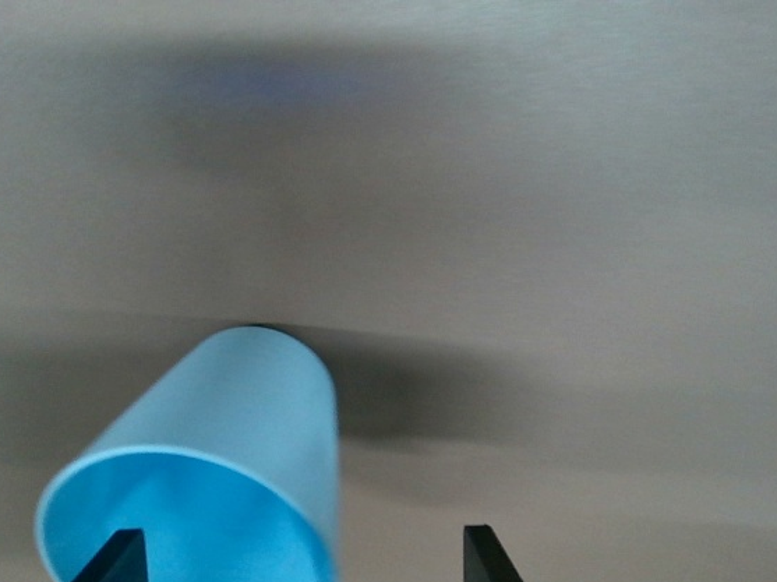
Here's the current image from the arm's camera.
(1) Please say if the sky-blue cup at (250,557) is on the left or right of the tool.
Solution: left
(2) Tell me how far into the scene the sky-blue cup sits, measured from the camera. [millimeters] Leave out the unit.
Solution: 175
